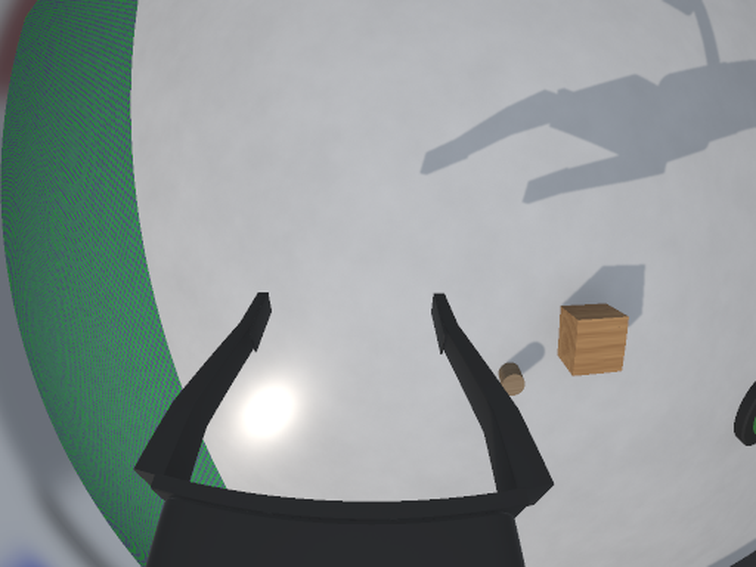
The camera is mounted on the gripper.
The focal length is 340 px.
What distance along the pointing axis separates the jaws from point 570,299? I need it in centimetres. 4.7cm
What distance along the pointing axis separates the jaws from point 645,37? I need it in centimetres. 11.8cm
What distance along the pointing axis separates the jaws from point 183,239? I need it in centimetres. 14.0cm
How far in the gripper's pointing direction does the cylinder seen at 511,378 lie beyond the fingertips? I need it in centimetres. 1.4cm
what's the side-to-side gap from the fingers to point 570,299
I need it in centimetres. 16.7cm to the right
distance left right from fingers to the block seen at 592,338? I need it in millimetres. 163mm to the right
